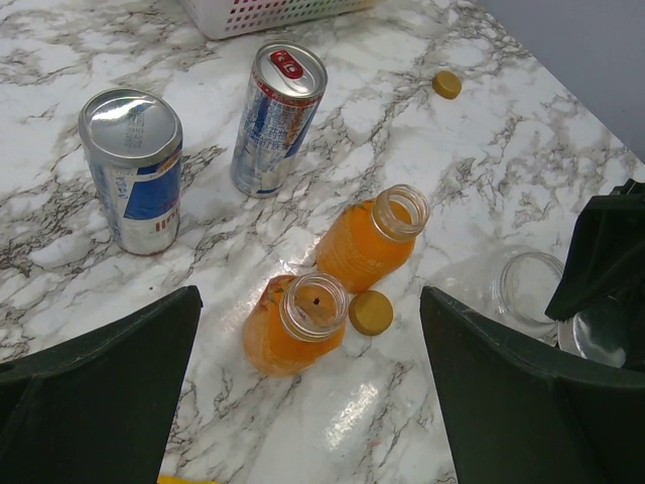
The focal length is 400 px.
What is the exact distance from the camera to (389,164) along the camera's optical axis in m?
0.445

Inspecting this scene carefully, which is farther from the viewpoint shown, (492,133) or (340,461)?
(492,133)

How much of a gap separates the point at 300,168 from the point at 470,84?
1.044 feet

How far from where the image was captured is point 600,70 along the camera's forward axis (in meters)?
0.641

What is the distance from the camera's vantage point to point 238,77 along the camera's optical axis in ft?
1.393

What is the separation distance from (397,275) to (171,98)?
0.283 m

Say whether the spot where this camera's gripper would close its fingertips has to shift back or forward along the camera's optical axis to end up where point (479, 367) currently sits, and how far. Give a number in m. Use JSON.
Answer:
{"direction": "back", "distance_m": 0.053}

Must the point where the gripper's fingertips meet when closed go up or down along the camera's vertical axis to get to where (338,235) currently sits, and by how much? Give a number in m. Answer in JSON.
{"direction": "up", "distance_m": 0.028}

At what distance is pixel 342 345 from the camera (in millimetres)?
343

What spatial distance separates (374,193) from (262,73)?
195mm

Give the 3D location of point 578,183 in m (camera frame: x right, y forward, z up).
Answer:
(0.358, 0.551, 0.090)

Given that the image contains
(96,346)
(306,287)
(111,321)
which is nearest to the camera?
(96,346)

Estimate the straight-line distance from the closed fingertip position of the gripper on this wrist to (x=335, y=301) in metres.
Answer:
0.092

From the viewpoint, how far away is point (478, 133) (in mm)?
521

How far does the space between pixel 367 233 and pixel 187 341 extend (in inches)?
6.90

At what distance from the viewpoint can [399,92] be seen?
502 mm

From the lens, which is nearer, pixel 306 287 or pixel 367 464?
pixel 306 287

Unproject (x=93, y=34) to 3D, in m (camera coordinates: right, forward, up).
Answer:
(-0.229, 0.385, 0.209)

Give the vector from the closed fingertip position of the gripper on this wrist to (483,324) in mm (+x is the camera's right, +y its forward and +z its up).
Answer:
(48, -45, -2)

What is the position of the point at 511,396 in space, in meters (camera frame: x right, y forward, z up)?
(0.038, 0.079, -0.030)

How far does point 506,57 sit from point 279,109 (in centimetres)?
51.7

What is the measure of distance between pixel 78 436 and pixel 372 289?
0.312 metres

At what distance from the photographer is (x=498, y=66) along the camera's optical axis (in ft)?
1.978

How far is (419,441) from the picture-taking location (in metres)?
0.333

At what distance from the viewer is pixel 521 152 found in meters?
0.535

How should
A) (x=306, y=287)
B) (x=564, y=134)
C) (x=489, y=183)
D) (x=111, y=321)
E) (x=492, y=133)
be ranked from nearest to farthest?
(x=306, y=287), (x=111, y=321), (x=489, y=183), (x=492, y=133), (x=564, y=134)

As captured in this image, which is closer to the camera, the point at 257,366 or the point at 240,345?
the point at 257,366
